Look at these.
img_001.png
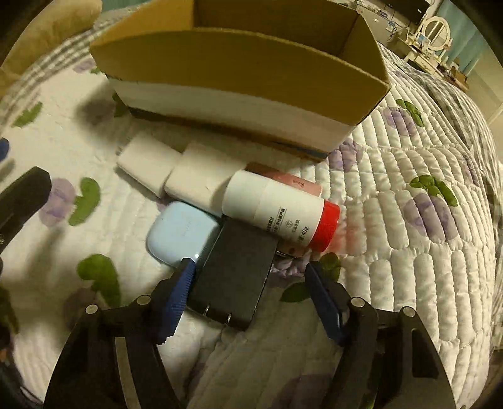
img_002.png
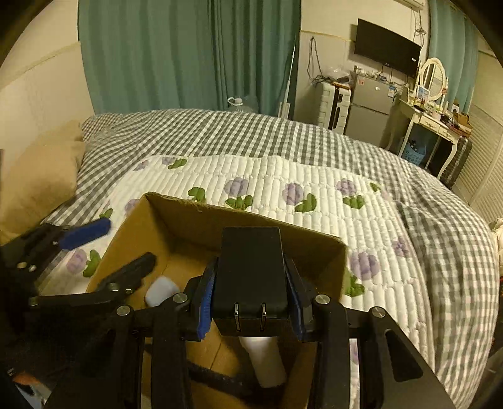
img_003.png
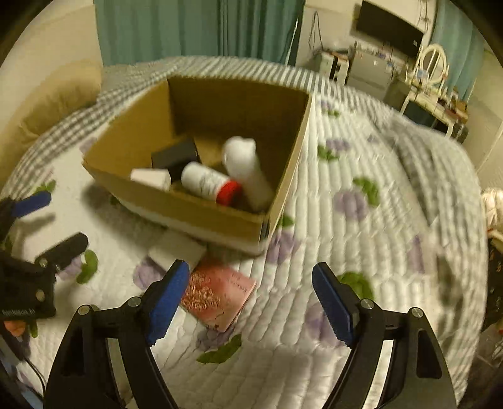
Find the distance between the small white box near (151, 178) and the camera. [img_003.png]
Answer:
Maybe 21.6 centimetres.
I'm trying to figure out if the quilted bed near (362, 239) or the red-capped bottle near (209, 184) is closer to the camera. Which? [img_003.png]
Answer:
The quilted bed is closer.
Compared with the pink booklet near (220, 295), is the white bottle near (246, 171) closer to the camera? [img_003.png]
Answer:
no
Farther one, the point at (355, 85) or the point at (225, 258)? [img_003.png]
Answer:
That would be the point at (355, 85).
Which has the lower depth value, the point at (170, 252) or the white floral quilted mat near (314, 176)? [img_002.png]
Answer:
Pretty sure it's the point at (170, 252).
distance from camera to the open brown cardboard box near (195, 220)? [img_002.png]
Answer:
Approximately 21.0 centimetres.
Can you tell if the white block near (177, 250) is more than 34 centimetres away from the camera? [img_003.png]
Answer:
no
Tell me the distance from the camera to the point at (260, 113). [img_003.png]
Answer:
25.2 centimetres.
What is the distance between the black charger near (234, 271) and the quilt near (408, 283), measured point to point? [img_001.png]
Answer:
Looks like 10.2 centimetres.
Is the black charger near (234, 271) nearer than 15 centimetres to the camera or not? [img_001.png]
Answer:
yes
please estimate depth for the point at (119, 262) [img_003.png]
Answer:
Around 19.7 centimetres.
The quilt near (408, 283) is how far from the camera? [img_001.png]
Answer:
That's 7.6 centimetres.
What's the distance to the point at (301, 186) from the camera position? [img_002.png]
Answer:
About 33.9 centimetres from the camera.
